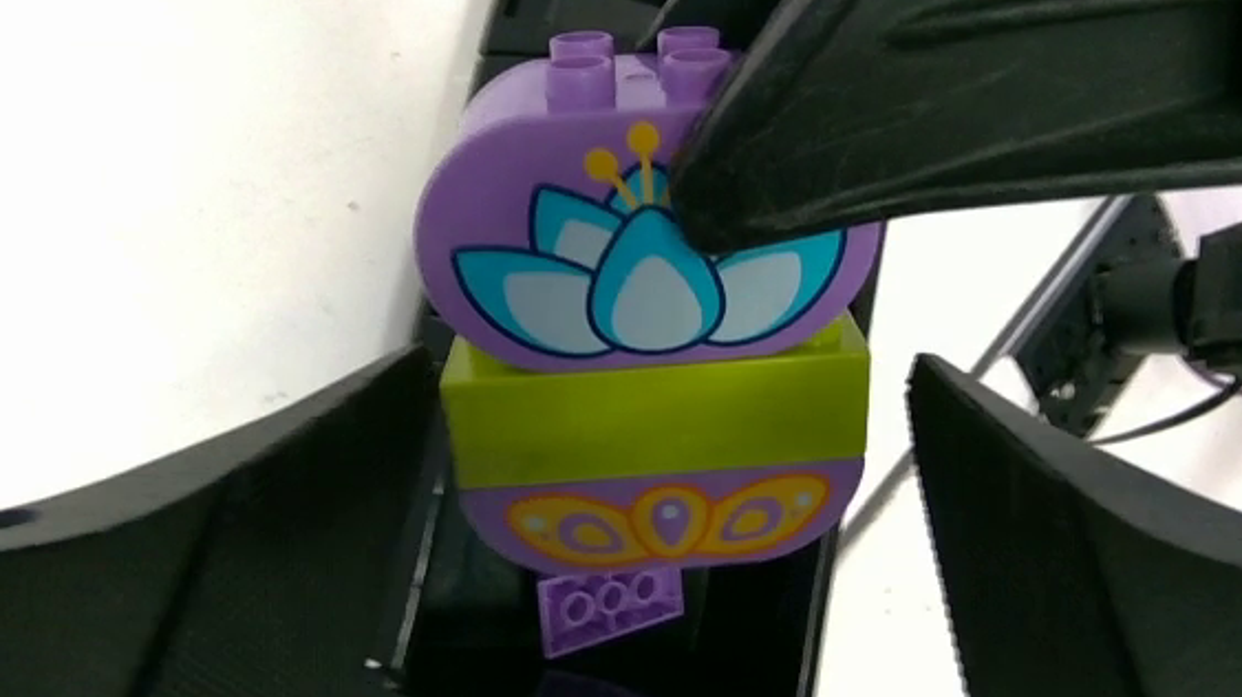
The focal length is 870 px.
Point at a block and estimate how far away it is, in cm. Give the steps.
Location: (557, 263)
Opposite edges: (634, 56), (655, 364)
Span in the image = sqrt((655 - 634)^2 + (364 - 56)^2) = 309 px
True span ≈ 4.3 cm
Distance from the camera = focal length * true span / span in the image = 870 * 4.3 / 309 = 12.1 cm
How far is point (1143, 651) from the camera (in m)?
0.073
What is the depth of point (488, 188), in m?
0.109
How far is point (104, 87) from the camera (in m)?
0.295
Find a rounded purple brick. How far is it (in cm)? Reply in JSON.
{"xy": [581, 82], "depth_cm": 10.4}
